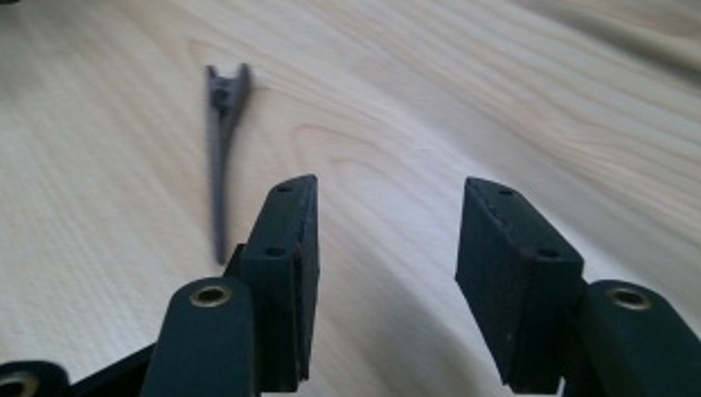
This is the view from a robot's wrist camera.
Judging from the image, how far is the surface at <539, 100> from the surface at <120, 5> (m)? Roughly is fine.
Somewhere around 0.20 m.
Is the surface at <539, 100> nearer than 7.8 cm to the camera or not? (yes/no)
no
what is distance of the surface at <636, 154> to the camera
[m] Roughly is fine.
Looks like 0.14 m.
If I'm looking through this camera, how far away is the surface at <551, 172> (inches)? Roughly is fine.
Looks like 6 in.
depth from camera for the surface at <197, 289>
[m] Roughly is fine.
Estimated at 0.07 m.
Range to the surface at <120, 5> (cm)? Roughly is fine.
24 cm from the camera.
